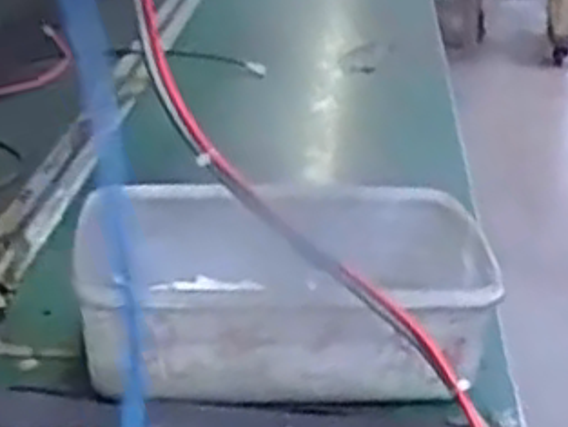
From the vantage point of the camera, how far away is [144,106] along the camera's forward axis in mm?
1152

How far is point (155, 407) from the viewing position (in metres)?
0.618

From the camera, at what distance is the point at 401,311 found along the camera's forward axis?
24.01 inches

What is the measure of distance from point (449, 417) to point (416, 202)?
15.8cm

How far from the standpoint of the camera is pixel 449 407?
639 millimetres

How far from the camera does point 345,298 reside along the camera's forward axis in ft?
2.014

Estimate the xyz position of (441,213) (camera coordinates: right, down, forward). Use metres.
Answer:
(0.095, 0.000, 0.738)

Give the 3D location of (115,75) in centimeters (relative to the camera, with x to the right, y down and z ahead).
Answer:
(-17.3, -14.1, 126.0)

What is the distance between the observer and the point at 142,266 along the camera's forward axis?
75.1cm

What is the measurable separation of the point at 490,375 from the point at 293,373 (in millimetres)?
118

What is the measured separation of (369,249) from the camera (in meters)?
0.718

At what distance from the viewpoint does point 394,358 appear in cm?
62.9

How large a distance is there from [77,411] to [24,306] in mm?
134

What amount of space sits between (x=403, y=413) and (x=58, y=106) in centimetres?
70.2

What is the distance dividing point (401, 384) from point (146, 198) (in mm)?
199

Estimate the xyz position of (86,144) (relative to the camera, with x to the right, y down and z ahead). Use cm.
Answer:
(-16.4, -5.7, 101.8)

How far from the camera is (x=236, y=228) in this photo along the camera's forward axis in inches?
29.81
